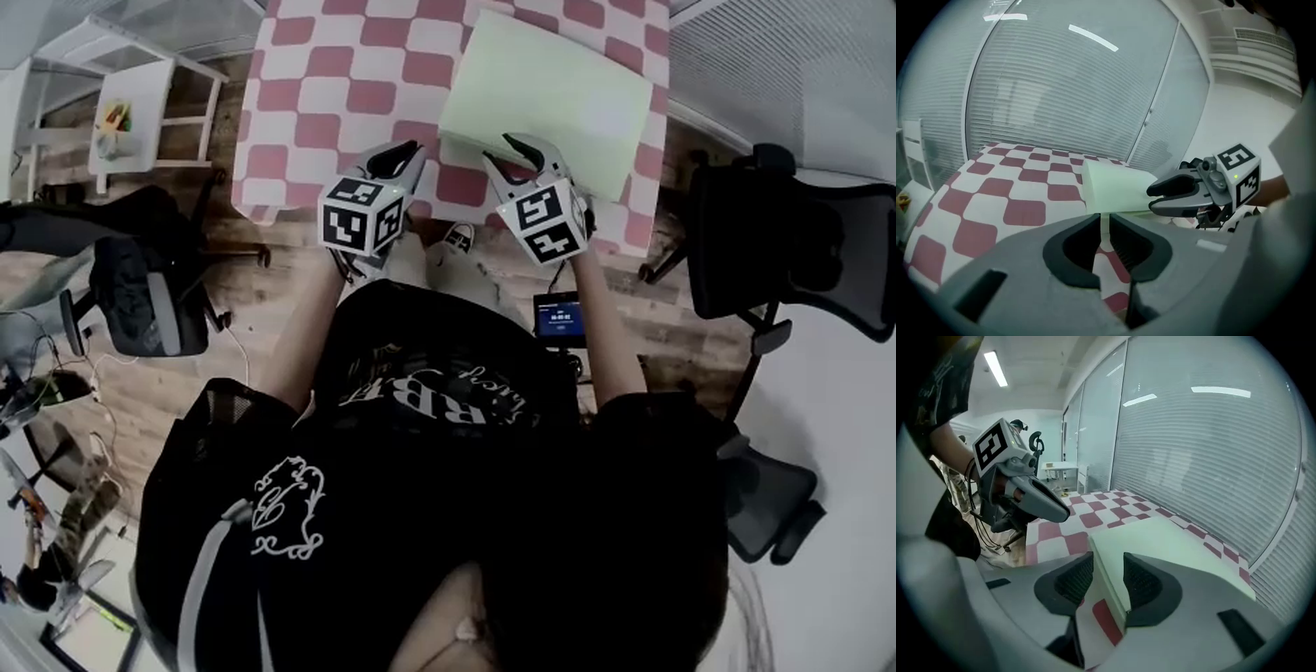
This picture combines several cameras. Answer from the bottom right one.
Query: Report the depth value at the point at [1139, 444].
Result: Around 0.596 m.
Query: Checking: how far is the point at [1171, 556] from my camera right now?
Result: 0.157 m.
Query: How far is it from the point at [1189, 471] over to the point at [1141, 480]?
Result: Roughly 0.299 m.
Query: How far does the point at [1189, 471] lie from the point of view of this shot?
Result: About 0.387 m.
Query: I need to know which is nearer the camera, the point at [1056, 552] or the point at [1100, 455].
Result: Pretty sure it's the point at [1056, 552].
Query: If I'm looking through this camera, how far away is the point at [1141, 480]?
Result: 0.638 m from the camera.
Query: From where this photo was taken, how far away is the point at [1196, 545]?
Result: 0.179 m, roughly.
